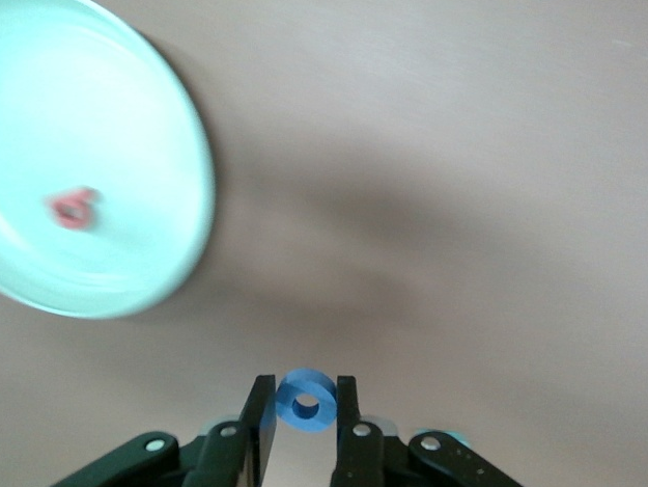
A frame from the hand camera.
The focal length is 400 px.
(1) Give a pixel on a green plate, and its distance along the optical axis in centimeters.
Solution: [119, 149], 25.8 cm
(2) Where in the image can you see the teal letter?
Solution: This image doesn't seem to have a teal letter in it.
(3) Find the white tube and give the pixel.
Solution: I can't tell, because I don't see any white tube.
